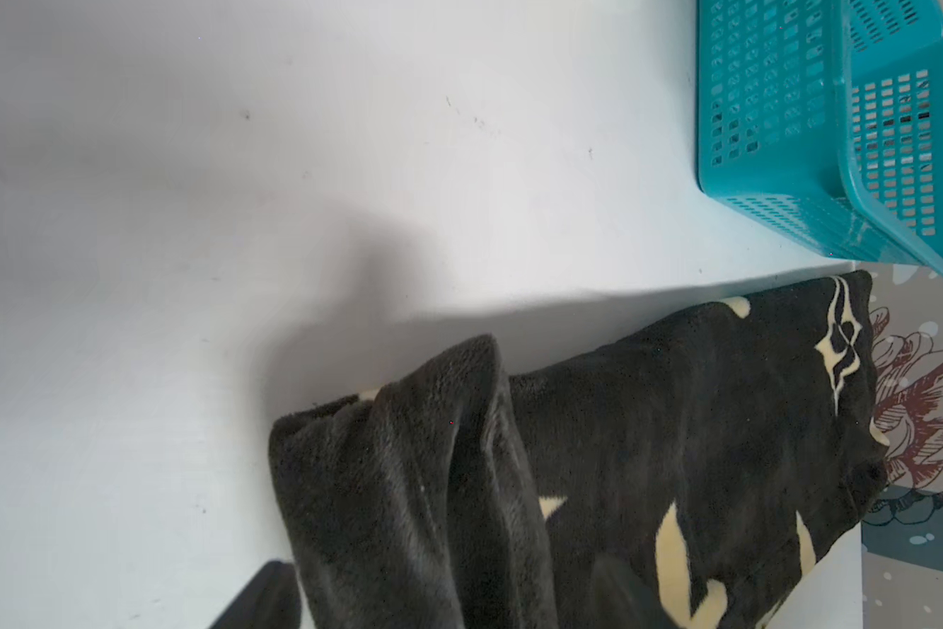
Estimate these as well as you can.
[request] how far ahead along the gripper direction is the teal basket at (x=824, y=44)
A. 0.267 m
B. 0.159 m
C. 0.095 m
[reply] A
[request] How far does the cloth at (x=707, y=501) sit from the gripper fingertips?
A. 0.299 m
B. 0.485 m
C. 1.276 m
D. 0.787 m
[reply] A
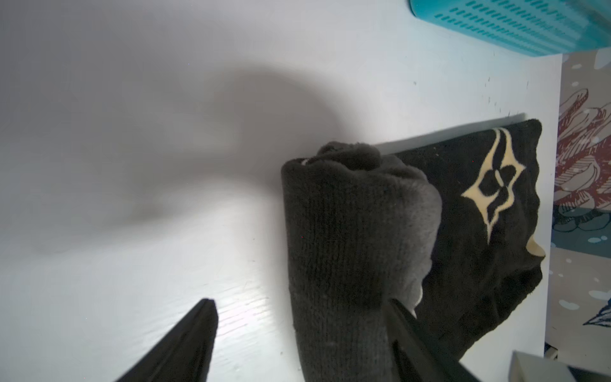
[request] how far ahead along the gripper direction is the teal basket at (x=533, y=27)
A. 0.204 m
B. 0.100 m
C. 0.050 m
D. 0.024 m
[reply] A
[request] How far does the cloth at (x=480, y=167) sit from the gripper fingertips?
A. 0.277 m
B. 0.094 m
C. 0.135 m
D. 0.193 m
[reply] A
